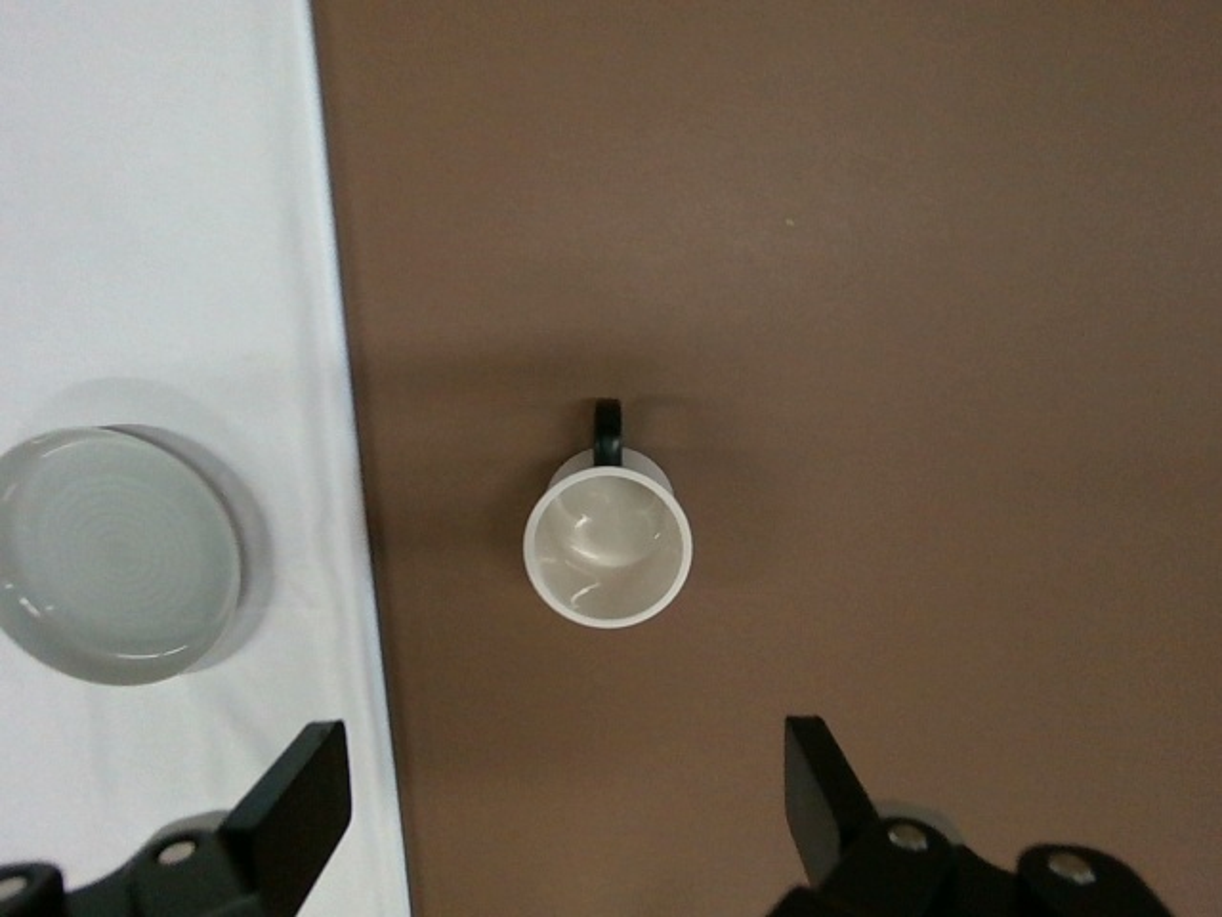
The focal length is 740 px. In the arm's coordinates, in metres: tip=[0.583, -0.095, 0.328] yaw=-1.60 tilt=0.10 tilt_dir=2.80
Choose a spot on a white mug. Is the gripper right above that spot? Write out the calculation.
White mug: pixel (608, 554)
Where the gripper would land: (605, 473)
Gap right in the picture ≈ -0.003 m
Gap up in the picture ≈ -0.076 m
Picture right, in the arm's axes = (cos(yaw), sin(yaw)) = (cos(-1.60), sin(-1.60)) = (-0.029, -1.000)
Picture up, in the arm's axes = (-sin(yaw), cos(yaw)) = (1.000, -0.029)
Move = gap right × picture right + gap up × picture up = -0.003 × (-0.029, -1.000) + (-0.076) × (1.000, -0.029) = (-0.076, 0.005) m
Target = tip + move = (0.583, -0.095) + (-0.076, 0.005) = (0.507, -0.090) m
Length of the move = √((-0.076)² + 0.005²) = 0.076 m
Lined up (within 0.02 m)? 0.076 ≥ 0.02, so no
